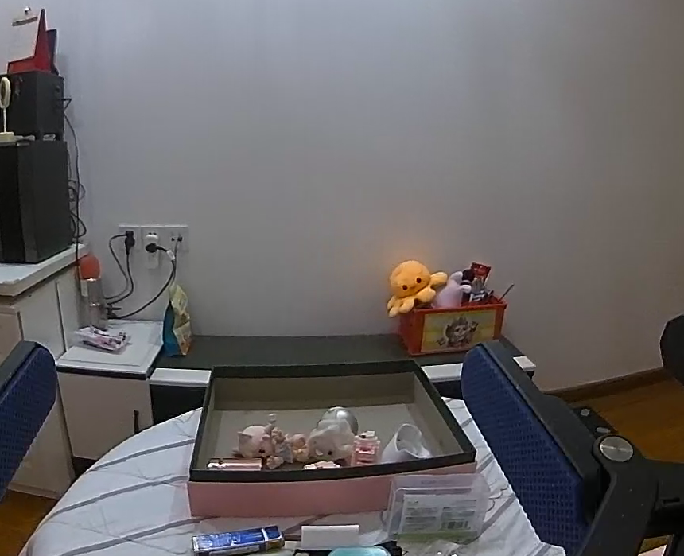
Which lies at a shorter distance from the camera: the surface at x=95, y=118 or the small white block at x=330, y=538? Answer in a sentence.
That's the small white block at x=330, y=538.
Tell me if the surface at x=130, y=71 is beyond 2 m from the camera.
Nope
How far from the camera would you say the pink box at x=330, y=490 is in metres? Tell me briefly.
0.42 m, roughly.
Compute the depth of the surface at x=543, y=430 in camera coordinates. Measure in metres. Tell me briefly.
About 0.08 m.
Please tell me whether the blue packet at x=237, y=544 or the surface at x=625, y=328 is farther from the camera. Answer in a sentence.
It would be the surface at x=625, y=328.
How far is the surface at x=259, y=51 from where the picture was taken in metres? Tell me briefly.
1.42 m or so.
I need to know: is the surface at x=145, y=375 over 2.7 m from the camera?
Nope
